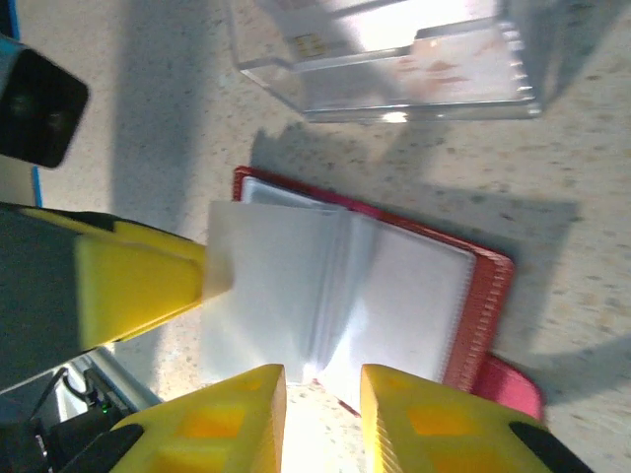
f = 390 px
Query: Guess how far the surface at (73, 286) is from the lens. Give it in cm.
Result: 11.2 centimetres
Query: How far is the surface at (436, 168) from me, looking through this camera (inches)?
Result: 5.9 inches
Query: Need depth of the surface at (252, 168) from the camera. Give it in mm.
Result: 225 millimetres
